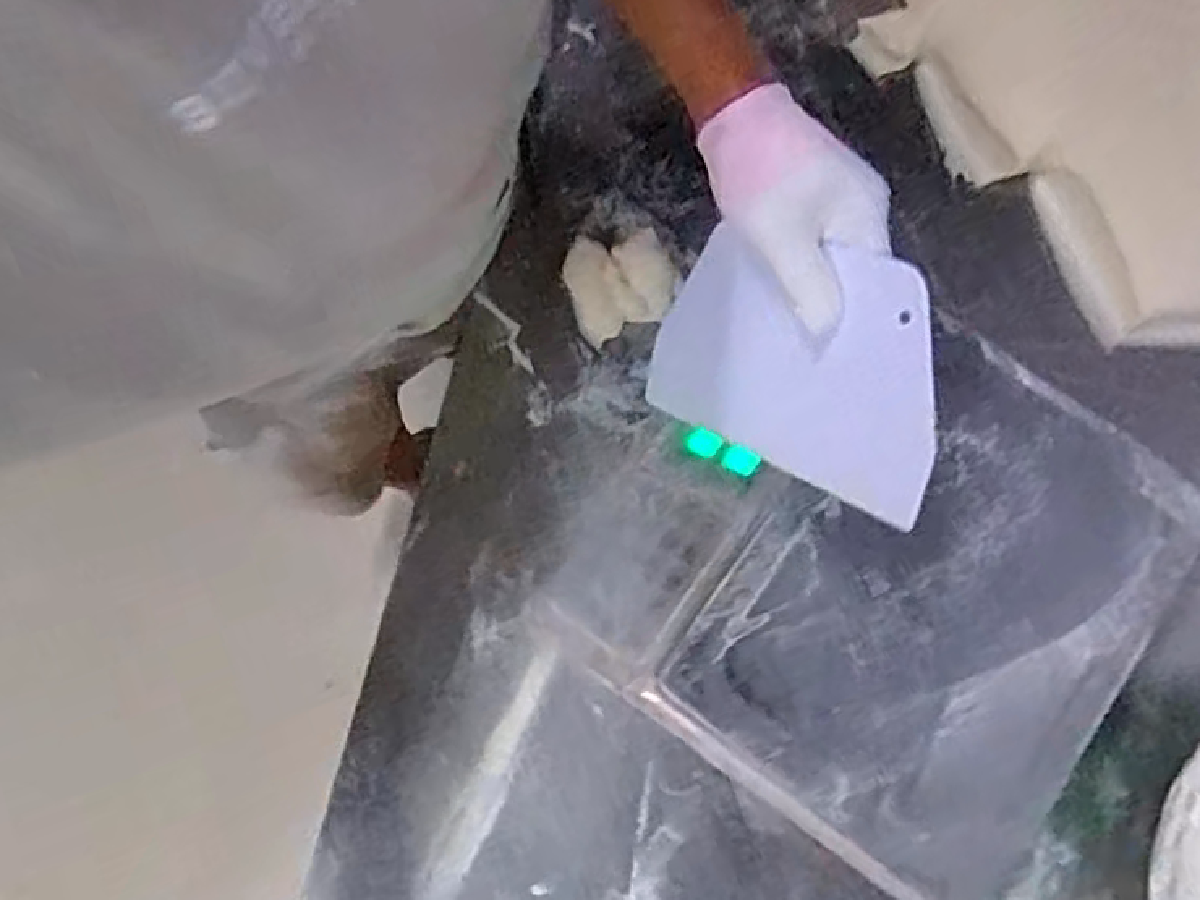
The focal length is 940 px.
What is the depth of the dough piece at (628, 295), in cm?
70.8
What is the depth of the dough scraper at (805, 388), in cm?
50.6
